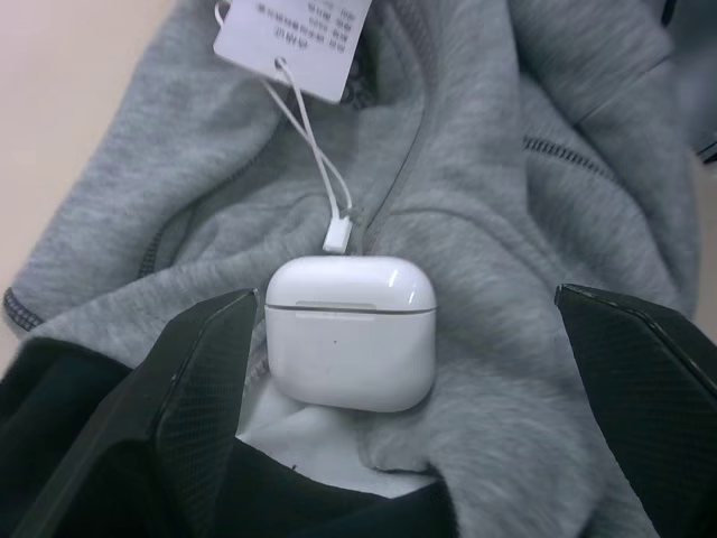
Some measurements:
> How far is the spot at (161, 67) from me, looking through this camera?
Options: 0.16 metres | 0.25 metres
0.16 metres
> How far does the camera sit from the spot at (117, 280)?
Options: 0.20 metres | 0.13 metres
0.13 metres
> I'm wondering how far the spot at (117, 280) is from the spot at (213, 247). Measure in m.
0.03 metres
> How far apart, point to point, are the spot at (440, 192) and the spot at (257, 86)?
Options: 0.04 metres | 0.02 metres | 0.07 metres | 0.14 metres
0.07 metres
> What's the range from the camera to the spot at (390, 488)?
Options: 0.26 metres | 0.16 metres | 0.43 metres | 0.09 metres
0.09 metres
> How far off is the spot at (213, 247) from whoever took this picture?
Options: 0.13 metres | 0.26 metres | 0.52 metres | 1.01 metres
0.13 metres
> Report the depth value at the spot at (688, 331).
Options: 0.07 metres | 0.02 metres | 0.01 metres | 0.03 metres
0.07 metres
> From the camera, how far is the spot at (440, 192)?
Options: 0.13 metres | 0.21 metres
0.13 metres
